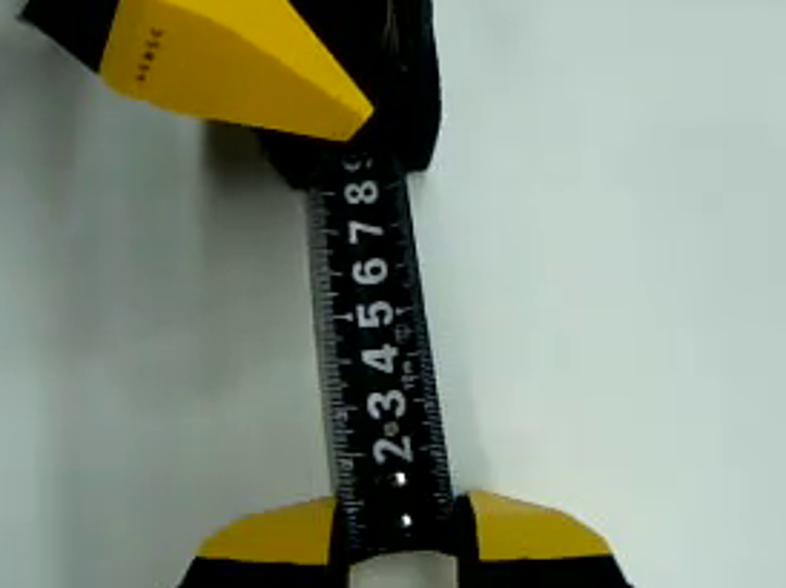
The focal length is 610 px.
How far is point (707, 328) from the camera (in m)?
0.14
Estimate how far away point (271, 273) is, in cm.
14.8
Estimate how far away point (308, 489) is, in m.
0.13
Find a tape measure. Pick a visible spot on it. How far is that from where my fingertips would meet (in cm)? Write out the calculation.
Where the fingertips would meet: pixel (427, 490), depth ~ 12.5 cm
Tape measure: pixel (380, 391), depth ~ 11.5 cm
Ahead = object depth - fingertip depth = 11.5 - 12.5 = -1.0 cm
Right of the fingertips ~ -1.0 cm
Down from the fingertips ~ -2.7 cm
Distance = sqrt(ahead**2 + right**2 + down**2) = sqrt((-1.0)**2 + (-1.0)**2 + (-2.7)**2) = 3.0 cm
